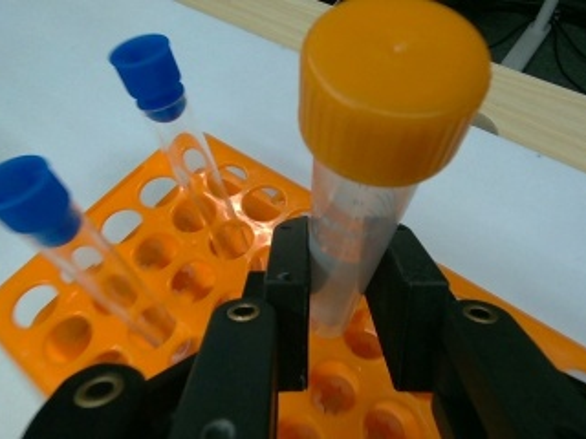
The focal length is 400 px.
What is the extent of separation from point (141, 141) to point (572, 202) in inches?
10.44

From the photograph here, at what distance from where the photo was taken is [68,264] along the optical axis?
10.8 cm

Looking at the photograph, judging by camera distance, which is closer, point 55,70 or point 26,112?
point 26,112

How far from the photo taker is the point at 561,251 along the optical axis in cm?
20.4

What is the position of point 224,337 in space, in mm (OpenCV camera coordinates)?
(-11, 19, 63)

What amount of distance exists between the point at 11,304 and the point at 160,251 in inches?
2.37

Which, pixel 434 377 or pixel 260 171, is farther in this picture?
pixel 260 171

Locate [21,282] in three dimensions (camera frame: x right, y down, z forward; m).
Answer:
(-0.111, 0.026, 0.163)

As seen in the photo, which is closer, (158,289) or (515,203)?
(158,289)

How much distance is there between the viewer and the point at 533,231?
211 mm

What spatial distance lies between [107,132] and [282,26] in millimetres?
188

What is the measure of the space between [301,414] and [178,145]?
96 mm

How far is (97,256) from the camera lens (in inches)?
4.39

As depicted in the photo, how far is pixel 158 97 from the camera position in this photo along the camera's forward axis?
0.362ft

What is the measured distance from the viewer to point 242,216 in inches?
6.78

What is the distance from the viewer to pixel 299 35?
35.2 cm

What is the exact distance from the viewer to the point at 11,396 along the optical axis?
18.6 centimetres

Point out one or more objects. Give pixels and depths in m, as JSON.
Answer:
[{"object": "orange rack", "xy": [570, 352], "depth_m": 0.133}, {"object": "orange cap", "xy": [390, 90], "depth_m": 0.039}]
